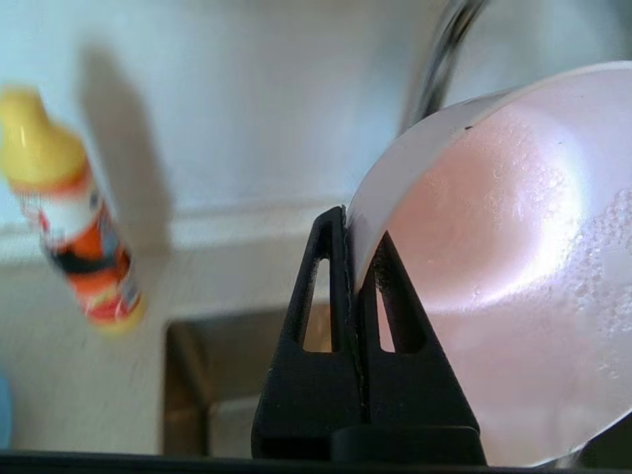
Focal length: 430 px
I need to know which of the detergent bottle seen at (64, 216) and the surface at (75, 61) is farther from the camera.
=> The surface at (75, 61) is more distant.
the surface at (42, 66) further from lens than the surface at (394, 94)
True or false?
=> False
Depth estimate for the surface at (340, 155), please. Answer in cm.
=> Roughly 51.7 cm.
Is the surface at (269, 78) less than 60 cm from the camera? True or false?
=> True
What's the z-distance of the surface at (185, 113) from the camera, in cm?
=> Looks like 43.9 cm.
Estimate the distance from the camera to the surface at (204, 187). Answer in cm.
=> Roughly 49.1 cm from the viewpoint.
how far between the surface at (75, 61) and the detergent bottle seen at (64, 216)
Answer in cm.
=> I get 16.1 cm.
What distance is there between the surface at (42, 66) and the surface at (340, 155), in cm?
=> Roughly 31.7 cm in a straight line.
